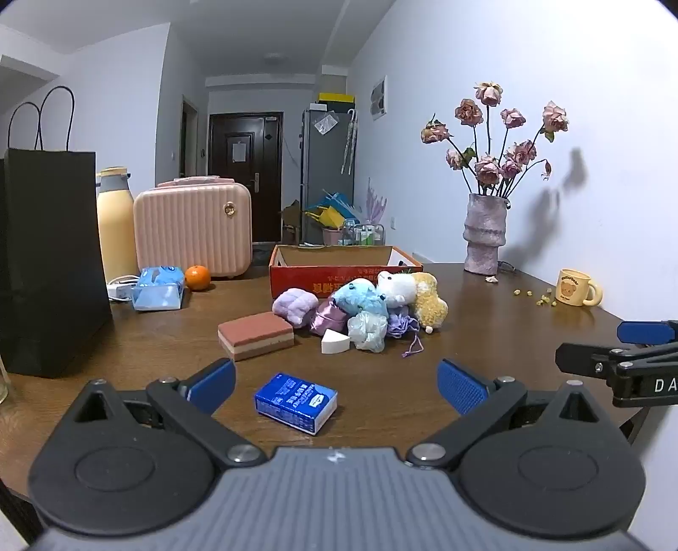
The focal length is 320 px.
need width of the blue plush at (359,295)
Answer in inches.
2.1 in, roughly.

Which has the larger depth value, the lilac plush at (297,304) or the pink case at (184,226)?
The pink case.

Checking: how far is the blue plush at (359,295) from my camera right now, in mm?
It's about 473 mm away.

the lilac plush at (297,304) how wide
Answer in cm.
I'd estimate 6.1 cm.

